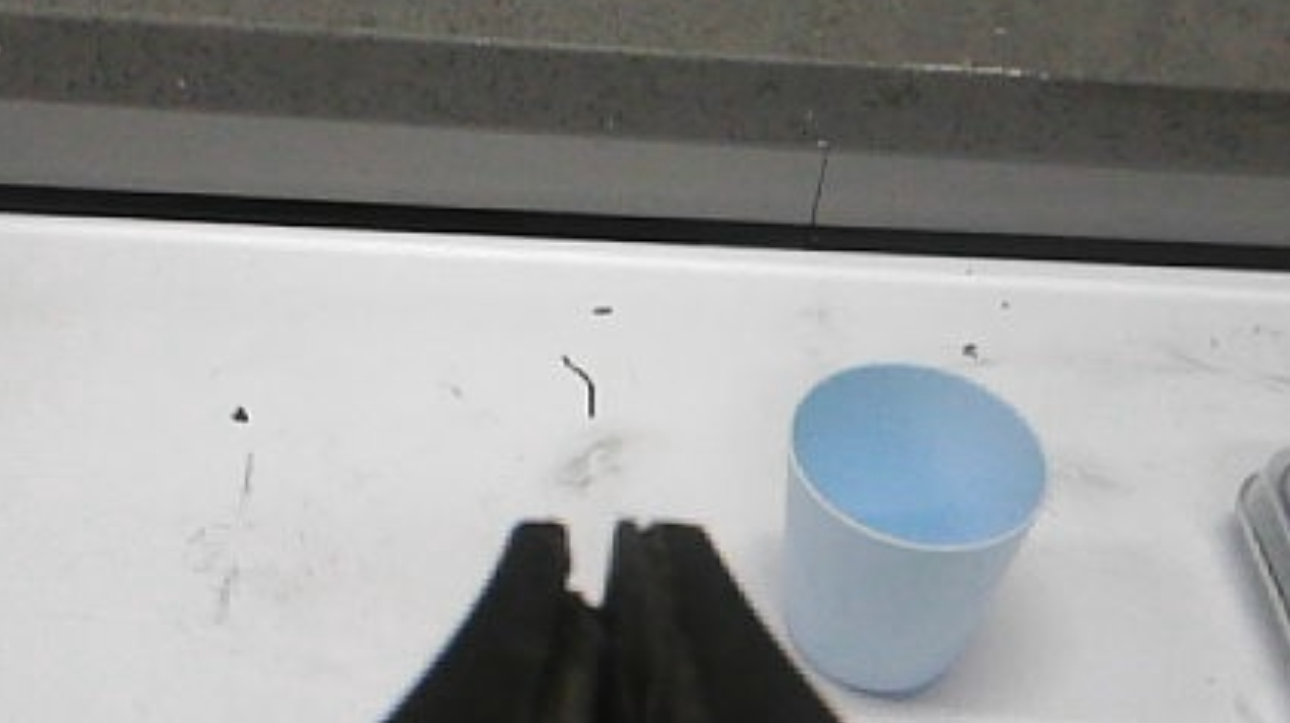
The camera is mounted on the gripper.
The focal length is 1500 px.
* **the cup length estimate:** 9.9 centimetres
* **the cup width:** 6.9 centimetres
* **the cup depth (from camera):** 48.0 centimetres
